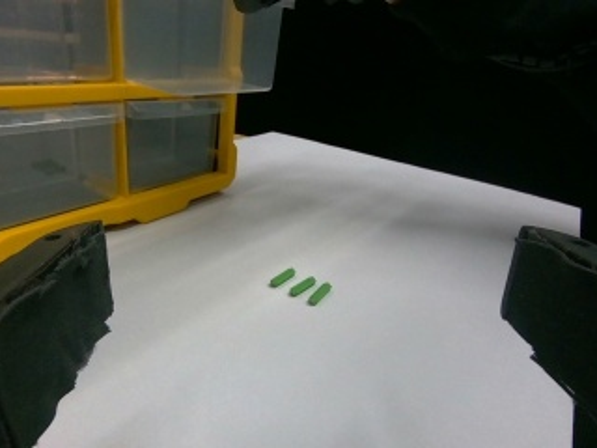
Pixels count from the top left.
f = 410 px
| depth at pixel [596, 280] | 7.5 cm |
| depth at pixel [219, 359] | 22.1 cm |
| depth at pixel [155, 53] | 32.2 cm |
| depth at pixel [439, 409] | 21.4 cm |
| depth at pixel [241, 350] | 23.1 cm |
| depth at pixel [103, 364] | 20.5 cm |
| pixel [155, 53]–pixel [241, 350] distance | 24.5 cm |
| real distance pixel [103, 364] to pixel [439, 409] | 17.6 cm |
